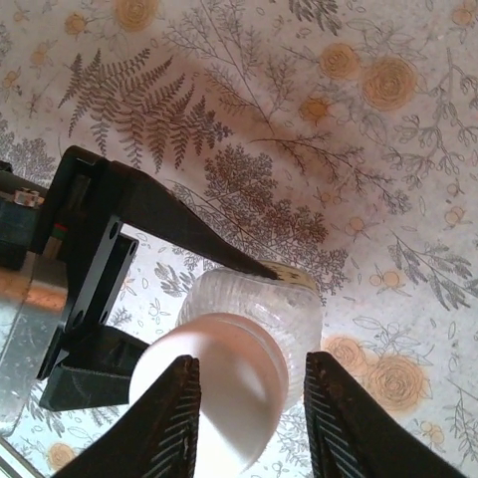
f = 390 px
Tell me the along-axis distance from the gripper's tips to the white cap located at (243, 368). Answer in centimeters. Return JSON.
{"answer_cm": 2.1}
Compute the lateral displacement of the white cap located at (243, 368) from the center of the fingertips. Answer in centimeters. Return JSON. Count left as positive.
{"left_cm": 0.3}
